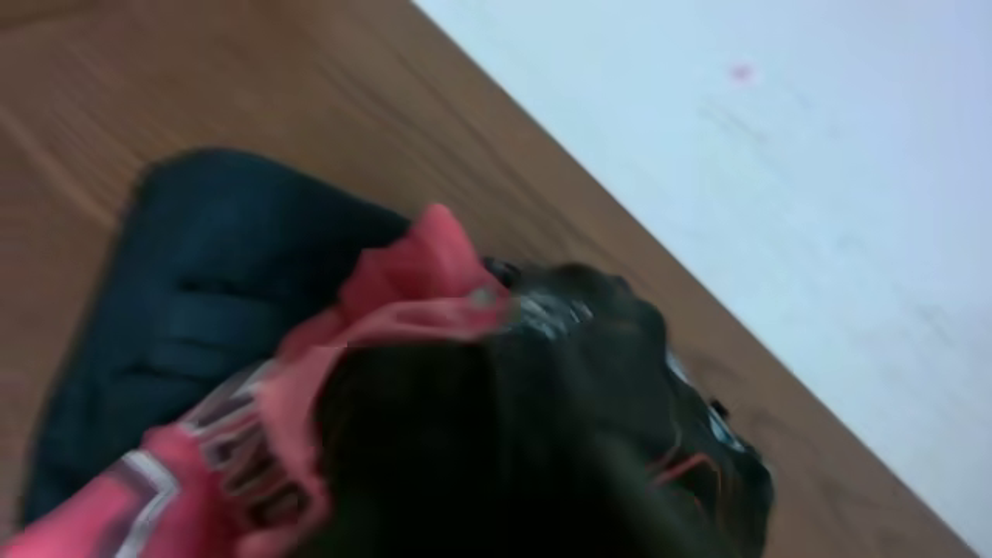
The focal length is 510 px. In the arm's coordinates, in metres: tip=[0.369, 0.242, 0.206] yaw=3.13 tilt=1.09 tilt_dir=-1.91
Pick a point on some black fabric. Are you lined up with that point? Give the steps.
Black fabric: at (245, 237)
Spot straight below the gripper: (273, 531)
Error right in the picture: about -0.052 m
Error up in the picture: about 0.119 m
Picture right, in the arm's axes = (cos(yaw), sin(yaw)) = (cos(3.13), sin(3.13)) = (-1.000, 0.012)
Picture up, in the arm's axes = (-sin(yaw), cos(yaw)) = (-0.012, -1.000)
Move = error right * picture right + error up * picture up = -0.052 * (-1.000, 0.012) + 0.119 * (-0.012, -1.000) = (0.051, -0.120) m
New position = tip + move = (0.369, 0.242) + (0.051, -0.120) = (0.420, 0.122) m
Length of the move = sqrt(0.051^2 + (-0.120)^2) = 0.130 m
Lined up (within 0.02 m)? 0.130 >= 0.02, so no
